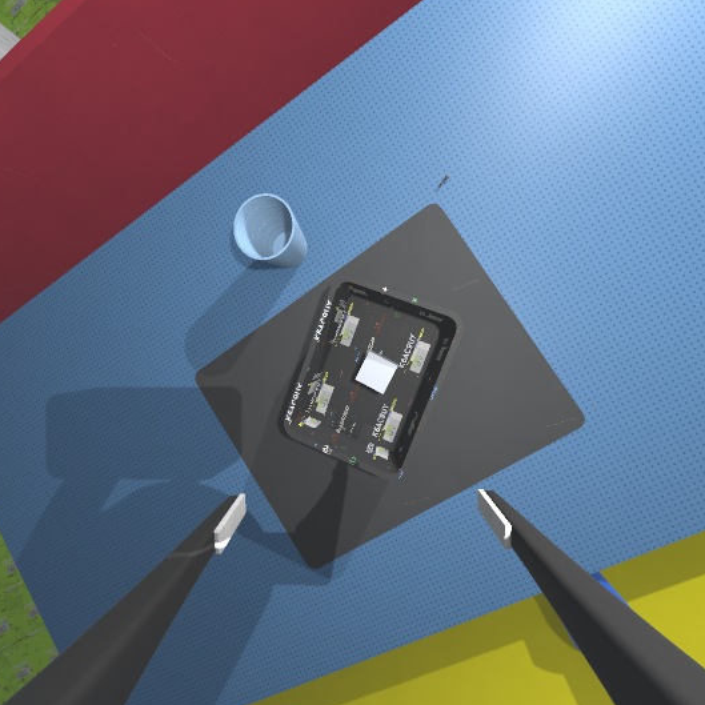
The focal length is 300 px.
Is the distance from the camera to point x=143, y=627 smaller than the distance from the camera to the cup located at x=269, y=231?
yes
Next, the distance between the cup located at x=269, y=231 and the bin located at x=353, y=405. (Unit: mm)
291 millimeters
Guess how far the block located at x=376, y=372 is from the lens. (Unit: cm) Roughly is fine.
40 centimeters
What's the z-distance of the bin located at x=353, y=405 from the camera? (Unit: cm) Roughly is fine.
45 centimeters
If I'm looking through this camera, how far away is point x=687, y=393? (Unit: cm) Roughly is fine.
38 centimeters
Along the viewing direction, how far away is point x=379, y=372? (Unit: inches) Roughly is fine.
16 inches
